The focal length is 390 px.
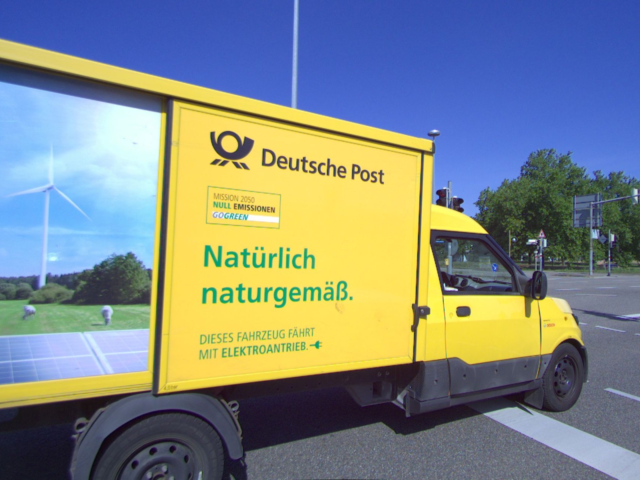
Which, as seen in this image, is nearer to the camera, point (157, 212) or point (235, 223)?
point (157, 212)

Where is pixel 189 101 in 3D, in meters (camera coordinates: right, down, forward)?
(-0.66, -0.67, 2.03)

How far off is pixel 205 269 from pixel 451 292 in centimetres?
200

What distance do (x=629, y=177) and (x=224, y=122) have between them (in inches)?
2896

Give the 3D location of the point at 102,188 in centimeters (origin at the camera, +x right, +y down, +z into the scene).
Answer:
(-101, -23, 190)

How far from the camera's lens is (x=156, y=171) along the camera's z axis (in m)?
1.99

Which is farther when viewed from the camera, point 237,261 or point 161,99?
point 237,261

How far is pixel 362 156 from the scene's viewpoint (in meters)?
2.49

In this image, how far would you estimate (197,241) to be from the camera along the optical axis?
2076 mm

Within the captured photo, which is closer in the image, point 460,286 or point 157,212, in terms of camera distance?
point 157,212

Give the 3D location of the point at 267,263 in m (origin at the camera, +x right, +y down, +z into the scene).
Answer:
(-0.29, 0.13, 2.22)

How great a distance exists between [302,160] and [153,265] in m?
0.96

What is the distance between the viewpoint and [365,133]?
8.04 ft

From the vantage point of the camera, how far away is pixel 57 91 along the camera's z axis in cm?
185

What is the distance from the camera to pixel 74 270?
1.80 metres

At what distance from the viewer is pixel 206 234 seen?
2071 millimetres

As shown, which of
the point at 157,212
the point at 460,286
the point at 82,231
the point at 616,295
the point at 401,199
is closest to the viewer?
the point at 82,231

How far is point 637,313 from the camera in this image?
9.07 metres

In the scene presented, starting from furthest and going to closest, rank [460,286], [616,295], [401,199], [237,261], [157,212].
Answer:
[616,295] > [460,286] > [401,199] > [237,261] > [157,212]

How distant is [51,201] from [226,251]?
0.79m

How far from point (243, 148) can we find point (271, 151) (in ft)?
0.49

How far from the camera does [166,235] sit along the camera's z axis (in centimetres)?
202

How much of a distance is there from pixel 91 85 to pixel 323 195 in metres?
1.24
